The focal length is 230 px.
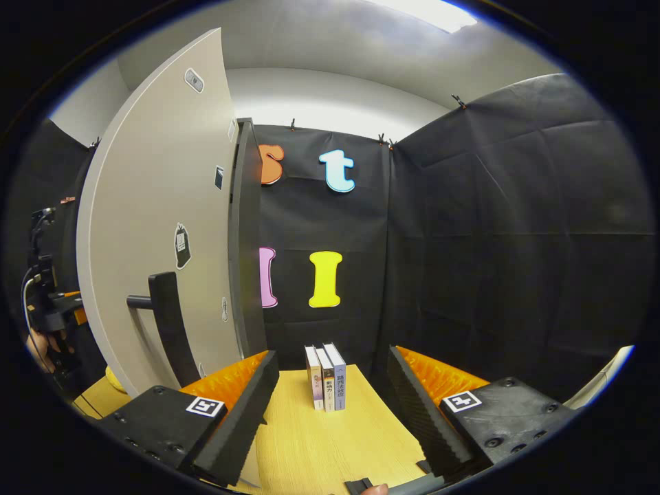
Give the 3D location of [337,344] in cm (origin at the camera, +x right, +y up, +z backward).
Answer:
(3.6, -54.3, -99.1)

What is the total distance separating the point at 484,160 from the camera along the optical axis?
1.630 ft

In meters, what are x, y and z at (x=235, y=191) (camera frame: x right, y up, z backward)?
(-0.170, 0.115, -0.361)

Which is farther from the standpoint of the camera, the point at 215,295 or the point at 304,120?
the point at 304,120

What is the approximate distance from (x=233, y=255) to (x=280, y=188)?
2.039 feet

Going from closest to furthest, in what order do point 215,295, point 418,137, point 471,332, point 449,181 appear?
1. point 215,295
2. point 471,332
3. point 449,181
4. point 418,137

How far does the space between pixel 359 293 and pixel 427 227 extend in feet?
1.535

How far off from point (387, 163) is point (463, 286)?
2.593ft

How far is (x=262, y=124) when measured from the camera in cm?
91.3

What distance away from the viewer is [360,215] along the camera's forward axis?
101.1 cm

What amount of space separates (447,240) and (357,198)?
1.593 ft

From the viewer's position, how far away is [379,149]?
104.9cm

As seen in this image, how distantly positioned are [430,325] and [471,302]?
8.59 inches

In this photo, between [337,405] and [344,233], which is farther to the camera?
[344,233]

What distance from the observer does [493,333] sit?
0.451 meters

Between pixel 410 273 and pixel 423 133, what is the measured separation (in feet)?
2.238

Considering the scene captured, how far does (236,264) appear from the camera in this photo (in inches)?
14.21

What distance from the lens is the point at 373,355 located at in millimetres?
1046

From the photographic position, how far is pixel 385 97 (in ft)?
3.665

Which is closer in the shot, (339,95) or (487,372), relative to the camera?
(487,372)

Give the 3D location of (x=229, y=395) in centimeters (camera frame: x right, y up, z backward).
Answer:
(-4.8, -8.1, -7.5)

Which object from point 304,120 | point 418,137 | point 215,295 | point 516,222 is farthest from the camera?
point 304,120

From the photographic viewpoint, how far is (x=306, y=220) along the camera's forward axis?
3.084 ft
